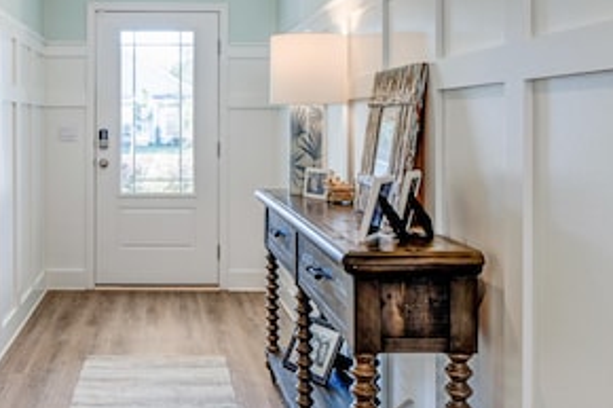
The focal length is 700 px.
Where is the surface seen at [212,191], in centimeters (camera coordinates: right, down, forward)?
(-68, -9, 502)

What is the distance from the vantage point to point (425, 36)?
2.17 m

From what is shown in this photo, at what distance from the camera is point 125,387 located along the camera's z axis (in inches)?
124

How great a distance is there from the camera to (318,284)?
212 centimetres

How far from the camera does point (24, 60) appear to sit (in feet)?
12.8

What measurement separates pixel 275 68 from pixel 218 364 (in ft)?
4.89

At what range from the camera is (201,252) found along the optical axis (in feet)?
16.6

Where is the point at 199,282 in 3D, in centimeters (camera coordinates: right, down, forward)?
(-78, 56, 508)

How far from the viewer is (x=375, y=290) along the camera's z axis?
5.66ft

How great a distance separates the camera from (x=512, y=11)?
1.65 m

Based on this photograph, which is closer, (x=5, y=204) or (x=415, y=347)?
(x=415, y=347)

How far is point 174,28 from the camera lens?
4816 millimetres

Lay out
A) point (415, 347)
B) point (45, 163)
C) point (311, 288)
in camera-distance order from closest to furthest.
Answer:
point (415, 347) → point (311, 288) → point (45, 163)

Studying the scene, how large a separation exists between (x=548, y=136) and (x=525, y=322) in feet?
1.33

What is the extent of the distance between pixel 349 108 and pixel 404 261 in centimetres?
141

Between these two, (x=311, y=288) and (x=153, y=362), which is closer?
(x=311, y=288)

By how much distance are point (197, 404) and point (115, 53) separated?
2703 millimetres

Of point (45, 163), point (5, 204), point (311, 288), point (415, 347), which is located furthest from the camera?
point (45, 163)

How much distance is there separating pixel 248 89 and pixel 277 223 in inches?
91.5

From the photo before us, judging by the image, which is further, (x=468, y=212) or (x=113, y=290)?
(x=113, y=290)

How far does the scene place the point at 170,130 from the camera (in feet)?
16.1

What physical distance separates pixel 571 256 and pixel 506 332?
332mm

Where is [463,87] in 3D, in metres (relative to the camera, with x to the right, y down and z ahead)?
(0.40, -0.31, 1.93)
